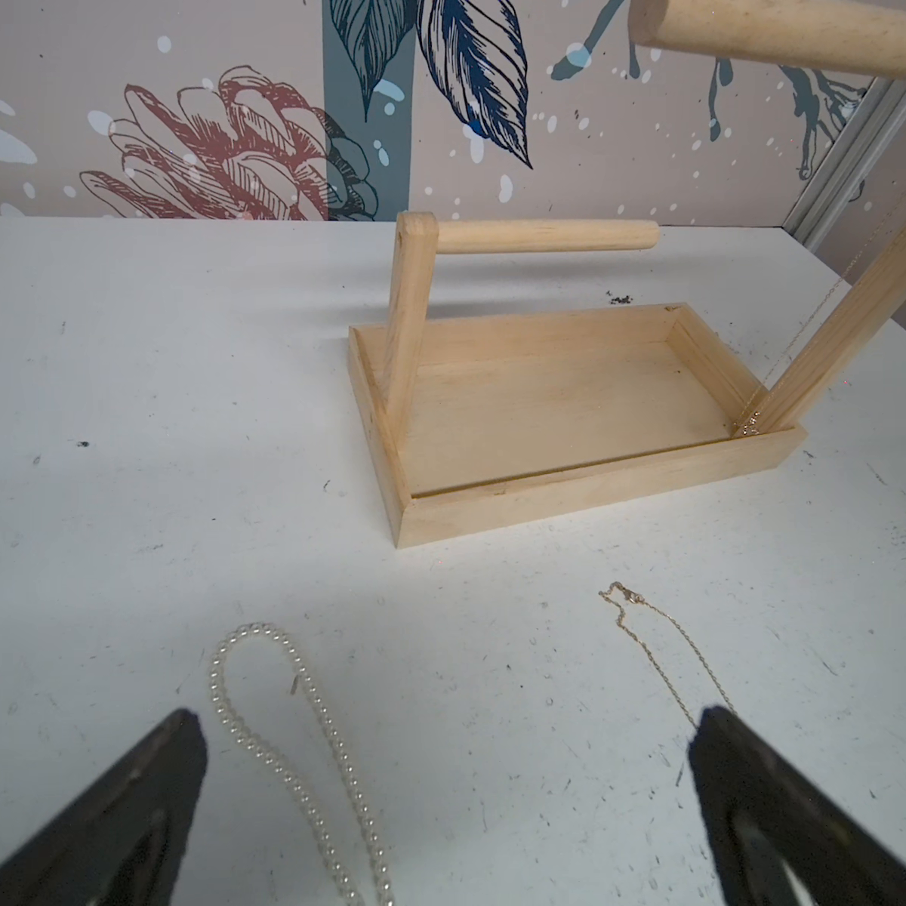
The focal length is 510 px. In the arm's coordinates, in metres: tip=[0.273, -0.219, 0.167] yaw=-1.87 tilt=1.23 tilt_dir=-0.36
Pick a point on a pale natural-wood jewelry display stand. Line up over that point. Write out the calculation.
Pale natural-wood jewelry display stand: pixel (526, 417)
Going straight down, the gripper lands at: (377, 853)
Error right in the image: about 0.088 m
Error up in the image: about 0.246 m
Image right, in the arm's axes = (cos(yaw), sin(yaw)) = (cos(-1.87), sin(-1.87)) = (-0.295, -0.956)
Image up, in the arm's axes = (-sin(yaw), cos(yaw)) = (0.956, -0.295)
Move = error right * image right + error up * image up = 0.088 * (-0.295, -0.956) + 0.246 * (0.956, -0.295) = (0.209, -0.157) m
New position = tip + move = (0.273, -0.219) + (0.209, -0.157) = (0.482, -0.376) m
Length of the move = sqrt(0.209^2 + (-0.157)^2) = 0.261 m
Lined up before the move (within 0.02 m)? 0.261 >= 0.02, so no
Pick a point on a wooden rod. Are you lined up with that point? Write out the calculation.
Wooden rod: pixel (466, 237)
Going straight down, the gripper lands at: (377, 853)
Error right in the image: about 0.011 m
Error up in the image: about 0.202 m
Image right, in the arm's axes = (cos(yaw), sin(yaw)) = (cos(-1.87), sin(-1.87)) = (-0.295, -0.956)
Image up, in the arm's axes = (-sin(yaw), cos(yaw)) = (0.956, -0.295)
Move = error right * image right + error up * image up = 0.011 * (-0.295, -0.956) + 0.202 * (0.956, -0.295) = (0.190, -0.070) m
New position = tip + move = (0.273, -0.219) + (0.190, -0.070) = (0.463, -0.289) m
Length of the move = sqrt(0.190^2 + (-0.070)^2) = 0.202 m
Lined up (within 0.02 m)? 0.202 >= 0.02, so no
